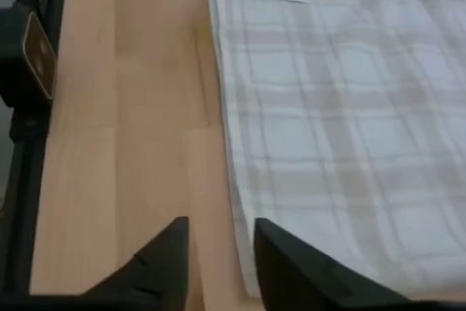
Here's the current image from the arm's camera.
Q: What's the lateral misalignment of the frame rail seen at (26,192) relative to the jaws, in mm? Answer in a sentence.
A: To line the gripper up with the frame rail seen at (26,192), it needs to move 113 mm to the left.
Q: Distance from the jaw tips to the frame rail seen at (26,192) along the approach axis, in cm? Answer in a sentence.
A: Measured along the approach axis, the fingertips are short of the frame rail seen at (26,192) by 8.0 cm.
